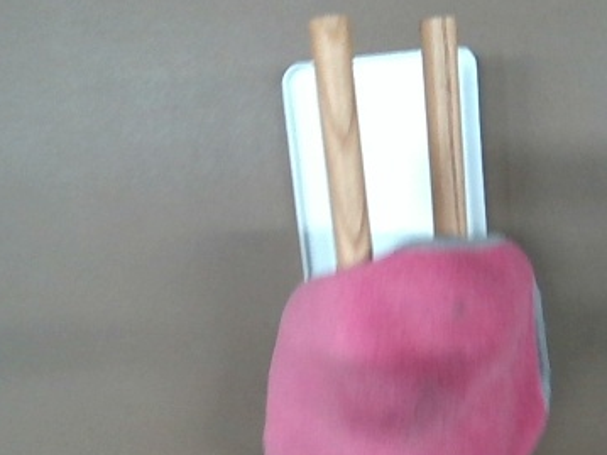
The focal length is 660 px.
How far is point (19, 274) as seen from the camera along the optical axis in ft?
1.352

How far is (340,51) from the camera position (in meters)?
0.244

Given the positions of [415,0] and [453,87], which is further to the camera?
[415,0]

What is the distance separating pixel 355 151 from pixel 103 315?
22.7cm

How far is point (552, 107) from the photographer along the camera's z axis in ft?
1.185

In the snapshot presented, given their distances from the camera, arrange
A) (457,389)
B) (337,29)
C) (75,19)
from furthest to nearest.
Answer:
(75,19)
(457,389)
(337,29)

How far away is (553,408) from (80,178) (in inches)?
12.42

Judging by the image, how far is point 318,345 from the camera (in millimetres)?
264

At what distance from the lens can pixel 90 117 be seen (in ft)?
1.292

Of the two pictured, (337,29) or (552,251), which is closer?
(337,29)

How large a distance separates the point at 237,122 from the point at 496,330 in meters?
0.194

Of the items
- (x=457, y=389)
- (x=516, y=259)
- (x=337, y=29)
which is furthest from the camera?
(x=516, y=259)

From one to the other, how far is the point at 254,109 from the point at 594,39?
0.192m

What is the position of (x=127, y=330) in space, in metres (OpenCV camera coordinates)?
(-0.107, 0.064, 0.409)

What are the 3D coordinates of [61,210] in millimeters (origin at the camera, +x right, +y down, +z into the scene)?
(-141, -9, 403)

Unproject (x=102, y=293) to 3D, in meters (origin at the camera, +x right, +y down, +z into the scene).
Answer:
(-0.121, 0.041, 0.407)

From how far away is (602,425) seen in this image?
380mm

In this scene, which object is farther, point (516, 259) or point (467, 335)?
point (516, 259)

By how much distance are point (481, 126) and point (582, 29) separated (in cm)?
7.4

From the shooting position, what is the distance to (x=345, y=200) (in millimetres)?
251

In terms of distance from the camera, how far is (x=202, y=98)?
385 mm

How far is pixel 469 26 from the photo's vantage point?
0.362m

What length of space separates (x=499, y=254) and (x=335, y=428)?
0.105 metres
